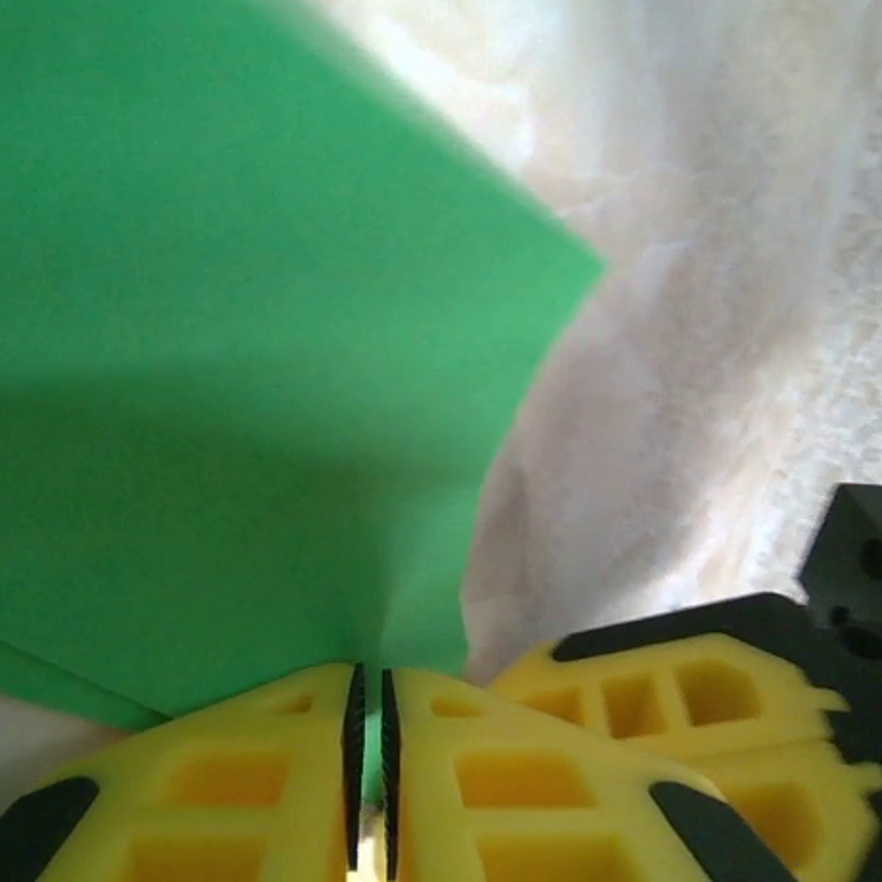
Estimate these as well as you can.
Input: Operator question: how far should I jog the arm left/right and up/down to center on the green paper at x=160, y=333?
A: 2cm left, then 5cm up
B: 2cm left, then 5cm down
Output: A: 2cm left, then 5cm up
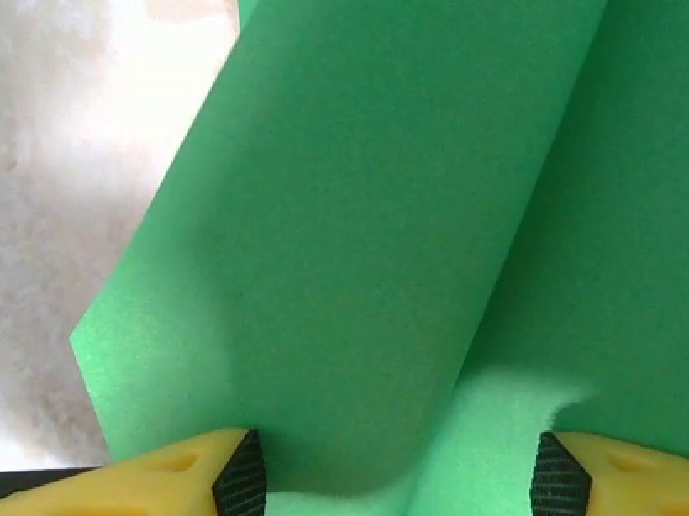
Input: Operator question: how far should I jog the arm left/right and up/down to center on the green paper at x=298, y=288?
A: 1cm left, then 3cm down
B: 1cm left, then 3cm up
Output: B: 1cm left, then 3cm up
